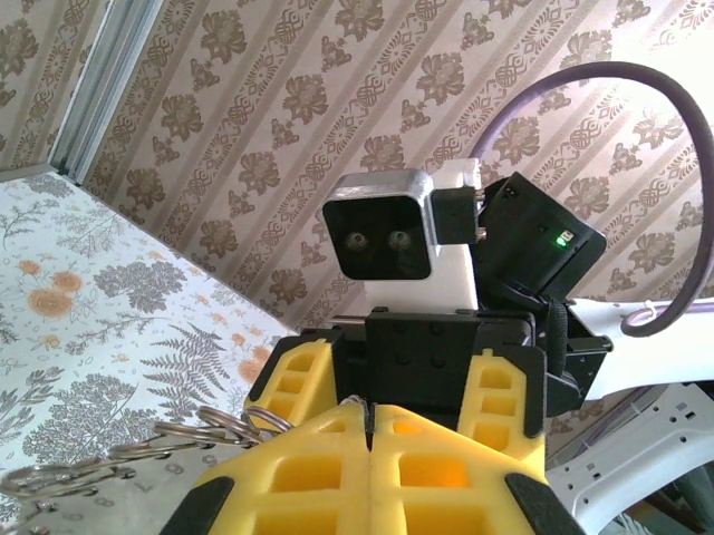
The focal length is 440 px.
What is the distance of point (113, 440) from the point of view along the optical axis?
0.39 meters

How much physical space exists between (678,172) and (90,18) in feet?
2.76

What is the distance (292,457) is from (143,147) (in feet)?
2.40

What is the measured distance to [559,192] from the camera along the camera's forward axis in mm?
652

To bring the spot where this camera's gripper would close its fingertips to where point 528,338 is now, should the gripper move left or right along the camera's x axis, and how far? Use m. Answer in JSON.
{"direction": "right", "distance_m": 0.062}

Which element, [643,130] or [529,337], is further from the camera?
[643,130]

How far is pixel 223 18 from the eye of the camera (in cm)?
60.2

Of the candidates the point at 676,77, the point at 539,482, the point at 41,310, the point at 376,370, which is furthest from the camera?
the point at 676,77

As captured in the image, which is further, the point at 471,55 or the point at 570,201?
the point at 570,201

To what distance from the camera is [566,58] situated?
0.58 meters

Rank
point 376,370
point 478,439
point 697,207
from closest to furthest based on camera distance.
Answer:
point 478,439 → point 376,370 → point 697,207

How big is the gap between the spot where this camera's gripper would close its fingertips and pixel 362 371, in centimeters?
11.2

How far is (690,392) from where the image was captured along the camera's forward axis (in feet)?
1.33

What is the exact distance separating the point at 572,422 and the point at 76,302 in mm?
824

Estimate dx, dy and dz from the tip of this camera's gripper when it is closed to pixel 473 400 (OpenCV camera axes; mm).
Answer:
(36, 10, 50)

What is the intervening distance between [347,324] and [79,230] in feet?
1.68

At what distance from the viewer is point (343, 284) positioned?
73.7 cm

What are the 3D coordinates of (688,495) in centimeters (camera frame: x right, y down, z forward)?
(90.3, 62.6, 118.6)

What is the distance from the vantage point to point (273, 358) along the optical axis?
0.603ft

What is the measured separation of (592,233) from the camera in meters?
0.24

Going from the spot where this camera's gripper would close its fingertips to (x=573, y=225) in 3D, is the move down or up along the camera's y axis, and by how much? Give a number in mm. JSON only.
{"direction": "up", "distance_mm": 57}

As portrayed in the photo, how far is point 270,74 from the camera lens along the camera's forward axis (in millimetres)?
623

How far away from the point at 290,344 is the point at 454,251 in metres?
0.08

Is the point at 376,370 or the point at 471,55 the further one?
the point at 471,55

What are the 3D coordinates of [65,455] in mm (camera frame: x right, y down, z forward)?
(-244, 155, 355)

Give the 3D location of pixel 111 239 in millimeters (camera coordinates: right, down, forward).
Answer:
(-343, -40, 592)

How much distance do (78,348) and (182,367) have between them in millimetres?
107
